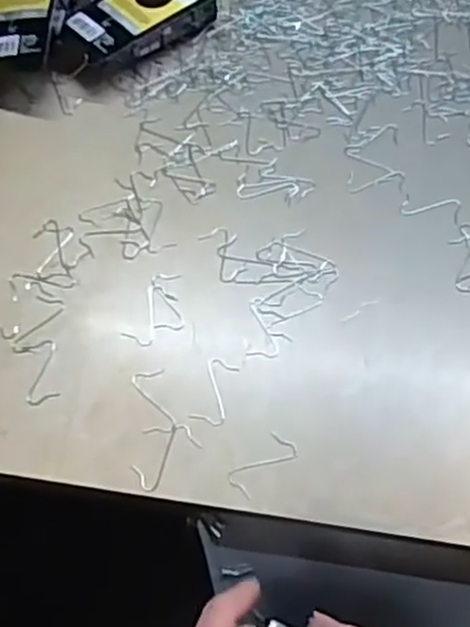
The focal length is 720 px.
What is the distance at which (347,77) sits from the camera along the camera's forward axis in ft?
1.550

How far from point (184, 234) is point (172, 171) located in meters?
0.046

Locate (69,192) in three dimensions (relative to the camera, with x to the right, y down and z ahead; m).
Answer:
(-0.098, -0.072, 0.437)

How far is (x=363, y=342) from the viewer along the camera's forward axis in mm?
385

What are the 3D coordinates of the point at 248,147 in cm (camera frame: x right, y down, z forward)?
(0.9, -10.3, 44.9)

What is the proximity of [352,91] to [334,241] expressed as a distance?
0.118m

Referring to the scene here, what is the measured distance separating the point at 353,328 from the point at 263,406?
0.067 metres

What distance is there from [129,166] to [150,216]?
40 millimetres

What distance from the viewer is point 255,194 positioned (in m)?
0.432

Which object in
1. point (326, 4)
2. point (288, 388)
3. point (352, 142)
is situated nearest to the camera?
point (288, 388)

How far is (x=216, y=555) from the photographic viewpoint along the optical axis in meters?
0.363

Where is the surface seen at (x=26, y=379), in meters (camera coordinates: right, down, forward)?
(-0.107, 0.034, 0.383)

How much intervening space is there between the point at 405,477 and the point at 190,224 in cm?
18.6

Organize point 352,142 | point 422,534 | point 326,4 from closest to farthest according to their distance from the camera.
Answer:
point 422,534 < point 352,142 < point 326,4

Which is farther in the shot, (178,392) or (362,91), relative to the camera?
(362,91)

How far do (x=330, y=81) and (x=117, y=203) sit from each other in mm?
164

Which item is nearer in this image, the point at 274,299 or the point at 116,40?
the point at 274,299

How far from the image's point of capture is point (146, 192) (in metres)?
0.434

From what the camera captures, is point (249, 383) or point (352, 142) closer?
point (249, 383)

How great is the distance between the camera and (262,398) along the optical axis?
1.214 ft

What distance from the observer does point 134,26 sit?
466 millimetres

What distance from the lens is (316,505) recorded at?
0.345 m

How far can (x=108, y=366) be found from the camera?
385 millimetres
